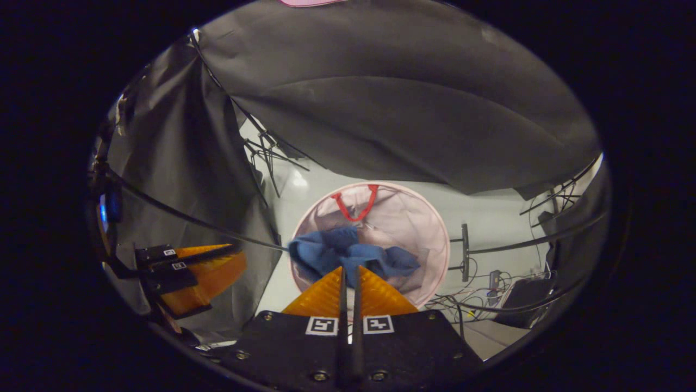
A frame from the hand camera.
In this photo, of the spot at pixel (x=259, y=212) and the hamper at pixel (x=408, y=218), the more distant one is the spot at pixel (x=259, y=212).
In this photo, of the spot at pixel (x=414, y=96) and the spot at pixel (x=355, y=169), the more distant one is the spot at pixel (x=355, y=169).
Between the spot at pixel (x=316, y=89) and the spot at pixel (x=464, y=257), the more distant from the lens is the spot at pixel (x=464, y=257).
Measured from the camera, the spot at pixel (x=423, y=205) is 35.5 cm away.
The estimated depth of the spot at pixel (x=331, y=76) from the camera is 33.7 cm.
